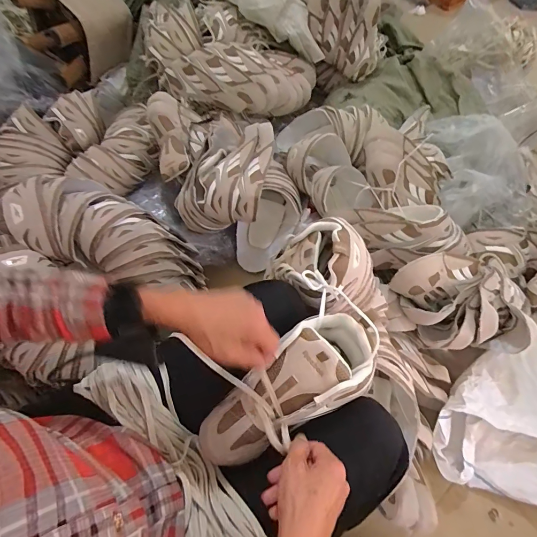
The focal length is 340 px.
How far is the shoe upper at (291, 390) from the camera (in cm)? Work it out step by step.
Opposite edges: (198, 439), (378, 336)
Real size ≈ 27.1 cm
Apparent size = sqrt((378 - 198)^2 + (439 - 336)^2) = 207 px
Distance = focal length * real size / apparent size = 340 * 27.1 / 207 = 44.5 cm
